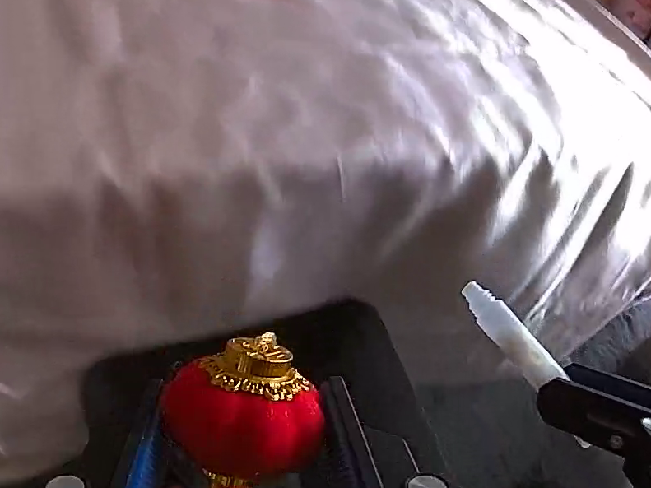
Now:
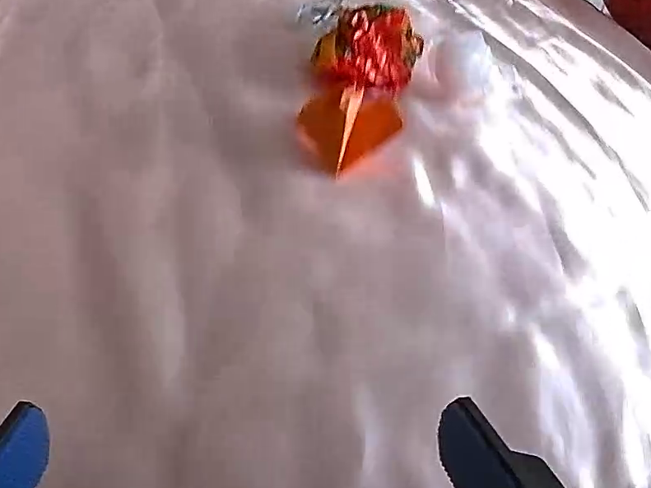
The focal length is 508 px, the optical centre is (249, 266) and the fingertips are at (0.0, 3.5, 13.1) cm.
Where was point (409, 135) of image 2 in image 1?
out of view
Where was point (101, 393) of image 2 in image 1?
[60, 62]
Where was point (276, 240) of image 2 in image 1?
[189, 2]
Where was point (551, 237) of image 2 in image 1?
[404, 20]
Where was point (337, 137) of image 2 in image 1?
out of view
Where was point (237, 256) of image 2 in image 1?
[161, 8]
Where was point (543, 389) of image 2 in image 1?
[394, 82]
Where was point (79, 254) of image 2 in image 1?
[48, 9]
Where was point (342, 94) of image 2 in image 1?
out of view
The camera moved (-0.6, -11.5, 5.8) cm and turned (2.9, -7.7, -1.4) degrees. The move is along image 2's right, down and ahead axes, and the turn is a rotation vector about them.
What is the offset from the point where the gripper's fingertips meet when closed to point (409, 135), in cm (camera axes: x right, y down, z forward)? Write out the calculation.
Same point in image 1: out of view, so can't triangulate
Estimated depth ≈ 23.3 cm
Right of the camera ≈ 7.8 cm
Down from the camera ≈ -6.4 cm
From the fingertips = (right, down, depth) - fingertips = (7.8, -6.4, 23.3) - (0.0, 3.5, 13.1) = (7.8, -9.9, 10.2) cm
Between the fingers? no
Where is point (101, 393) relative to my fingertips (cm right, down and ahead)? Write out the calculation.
Same point in image 1: (60, 62)
Lens distortion: too large to triangulate
Estimated depth ≈ 14.4 cm
Right of the camera ≈ -4.4 cm
Down from the camera ≈ 3.8 cm
From the fingertips = (right, down, depth) - fingertips = (-4.4, 3.8, 14.4) - (0.0, 3.5, 13.1) = (-4.4, 0.3, 1.3) cm
Between the fingers? maybe
